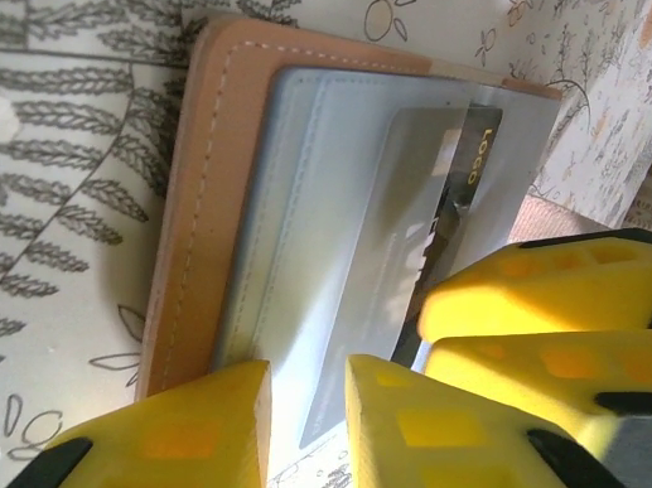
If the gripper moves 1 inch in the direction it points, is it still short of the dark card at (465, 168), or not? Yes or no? Yes
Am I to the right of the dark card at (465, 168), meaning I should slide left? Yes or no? No
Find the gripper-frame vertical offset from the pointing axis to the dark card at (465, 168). 0.023 m up
